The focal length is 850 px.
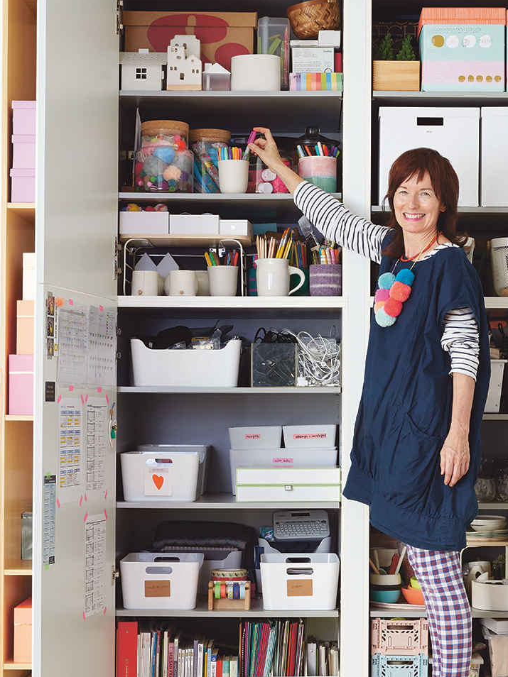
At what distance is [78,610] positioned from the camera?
2166 millimetres

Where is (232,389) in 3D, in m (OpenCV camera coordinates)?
(-0.06, 0.16, 2.56)

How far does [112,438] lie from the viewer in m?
2.48

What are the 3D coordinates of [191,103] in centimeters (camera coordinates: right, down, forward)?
(-19, -74, 276)

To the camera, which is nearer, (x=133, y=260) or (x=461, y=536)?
(x=461, y=536)

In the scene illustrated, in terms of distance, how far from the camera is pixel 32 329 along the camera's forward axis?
254cm

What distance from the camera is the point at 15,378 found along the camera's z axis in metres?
2.50

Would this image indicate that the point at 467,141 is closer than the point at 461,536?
No

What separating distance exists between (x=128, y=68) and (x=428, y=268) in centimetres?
114

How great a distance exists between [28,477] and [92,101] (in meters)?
1.12

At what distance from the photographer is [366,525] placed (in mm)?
2422

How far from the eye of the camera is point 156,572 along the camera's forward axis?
2.51m

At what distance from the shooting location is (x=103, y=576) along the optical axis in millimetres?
2364

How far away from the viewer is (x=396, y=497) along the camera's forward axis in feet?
6.99

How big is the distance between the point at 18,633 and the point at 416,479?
125 centimetres

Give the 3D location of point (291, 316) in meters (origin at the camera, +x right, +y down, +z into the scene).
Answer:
(0.13, -0.07, 2.89)

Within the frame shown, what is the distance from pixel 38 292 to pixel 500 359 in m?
1.37

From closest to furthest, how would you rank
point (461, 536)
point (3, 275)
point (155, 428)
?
point (461, 536)
point (3, 275)
point (155, 428)

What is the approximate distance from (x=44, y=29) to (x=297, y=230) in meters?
1.00

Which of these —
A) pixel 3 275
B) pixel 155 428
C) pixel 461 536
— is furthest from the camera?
pixel 155 428

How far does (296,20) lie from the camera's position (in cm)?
268

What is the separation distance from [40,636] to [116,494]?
26.8 inches
